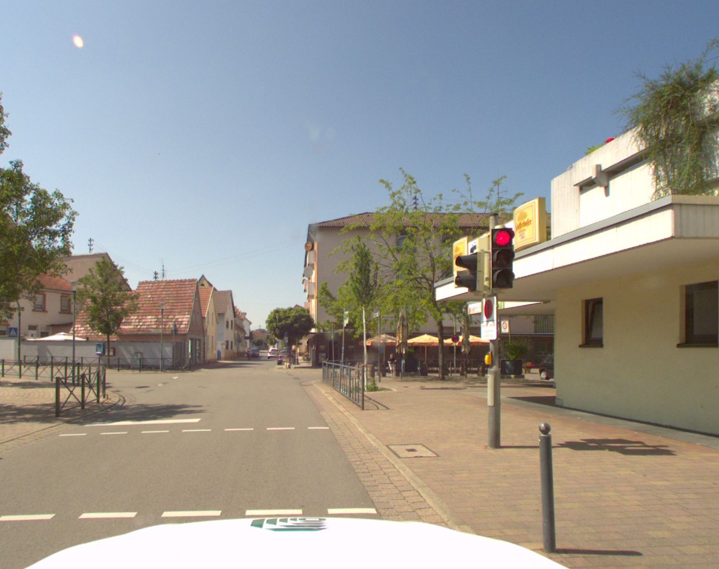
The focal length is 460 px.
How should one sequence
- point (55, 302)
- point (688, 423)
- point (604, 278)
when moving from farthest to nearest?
point (55, 302), point (604, 278), point (688, 423)

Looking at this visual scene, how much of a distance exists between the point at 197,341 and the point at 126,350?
8.28 meters

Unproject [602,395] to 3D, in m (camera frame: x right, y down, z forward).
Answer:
(4.79, 2.28, 10.17)

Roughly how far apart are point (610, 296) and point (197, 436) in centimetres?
840

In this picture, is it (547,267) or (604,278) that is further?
(604,278)

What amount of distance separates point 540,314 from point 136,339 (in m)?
30.8

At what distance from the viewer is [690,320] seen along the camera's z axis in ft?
28.3

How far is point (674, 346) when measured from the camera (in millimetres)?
8706

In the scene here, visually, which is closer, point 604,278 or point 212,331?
point 604,278

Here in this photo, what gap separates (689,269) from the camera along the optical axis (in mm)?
8622

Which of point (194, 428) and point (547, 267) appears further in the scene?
point (547, 267)

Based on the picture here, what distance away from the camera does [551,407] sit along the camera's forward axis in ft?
36.1

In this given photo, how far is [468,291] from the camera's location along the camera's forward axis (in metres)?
7.02

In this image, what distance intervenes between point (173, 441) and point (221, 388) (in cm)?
1119

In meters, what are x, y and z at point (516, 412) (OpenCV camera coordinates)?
(3.12, 2.64, 10.01)

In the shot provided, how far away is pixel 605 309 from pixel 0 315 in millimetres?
23053

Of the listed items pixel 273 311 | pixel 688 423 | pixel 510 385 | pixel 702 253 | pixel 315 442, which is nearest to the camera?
pixel 315 442

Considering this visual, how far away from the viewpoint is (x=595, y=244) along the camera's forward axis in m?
7.53

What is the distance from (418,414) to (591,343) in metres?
4.06

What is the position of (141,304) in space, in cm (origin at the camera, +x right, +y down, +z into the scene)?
(-1944, 163, 3830)

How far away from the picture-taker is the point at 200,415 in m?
9.70

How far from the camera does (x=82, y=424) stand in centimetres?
866

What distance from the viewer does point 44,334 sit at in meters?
40.9
